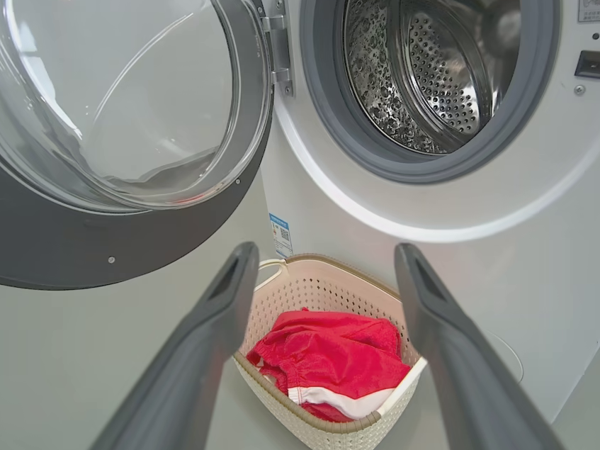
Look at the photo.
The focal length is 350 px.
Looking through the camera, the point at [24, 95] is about 10.8 in away.
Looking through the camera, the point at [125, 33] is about 12.3 in away.
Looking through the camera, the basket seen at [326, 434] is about 13.7 in away.
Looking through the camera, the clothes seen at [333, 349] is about 17.8 in away.
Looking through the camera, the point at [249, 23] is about 15.3 in away.
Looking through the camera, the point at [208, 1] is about 13.7 in away.
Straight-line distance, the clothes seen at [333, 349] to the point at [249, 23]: 15.8 in.
